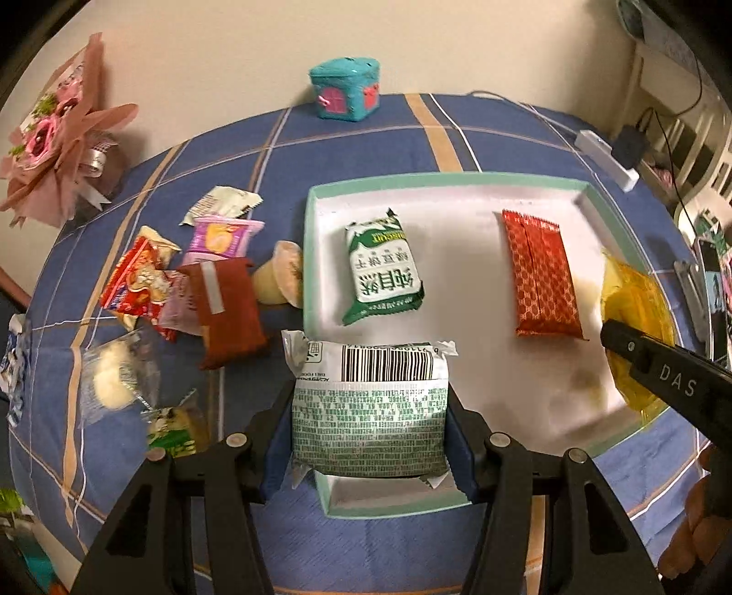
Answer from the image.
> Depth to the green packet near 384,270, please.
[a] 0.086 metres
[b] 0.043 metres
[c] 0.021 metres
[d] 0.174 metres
d
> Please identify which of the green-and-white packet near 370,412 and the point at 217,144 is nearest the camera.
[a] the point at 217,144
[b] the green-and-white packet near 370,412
b
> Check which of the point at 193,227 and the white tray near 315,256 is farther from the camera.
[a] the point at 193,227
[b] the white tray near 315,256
a
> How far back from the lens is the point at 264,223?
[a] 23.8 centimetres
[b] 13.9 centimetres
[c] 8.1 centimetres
a
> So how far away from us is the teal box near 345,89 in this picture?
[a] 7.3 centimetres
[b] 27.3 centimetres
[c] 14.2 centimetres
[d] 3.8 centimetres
b
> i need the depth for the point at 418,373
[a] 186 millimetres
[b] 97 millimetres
b
